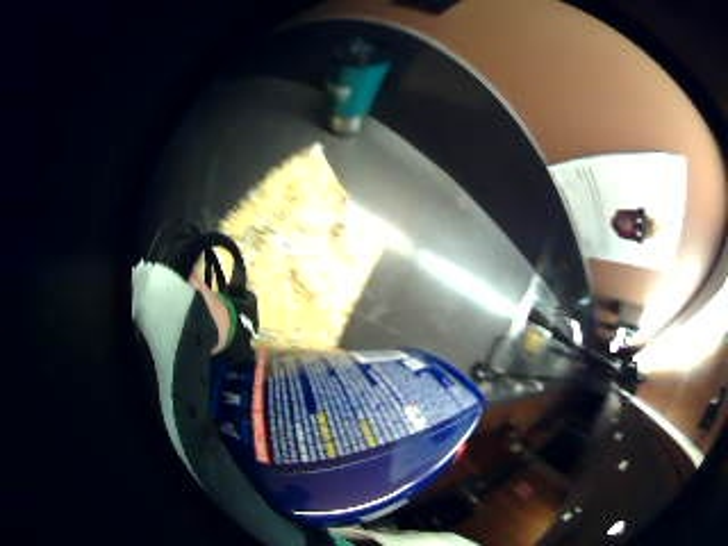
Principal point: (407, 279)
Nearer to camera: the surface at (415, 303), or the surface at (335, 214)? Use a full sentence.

Between the surface at (415, 303) and the surface at (335, 214), the one more in the foreground is the surface at (335, 214).

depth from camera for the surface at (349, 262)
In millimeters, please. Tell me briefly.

The surface at (349, 262) sits 298 mm from the camera.

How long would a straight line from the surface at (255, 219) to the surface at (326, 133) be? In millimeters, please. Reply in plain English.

Straight-line distance, the surface at (255, 219) to the surface at (326, 133): 215 mm.

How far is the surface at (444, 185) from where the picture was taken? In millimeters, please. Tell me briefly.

The surface at (444, 185) is at a depth of 358 mm.

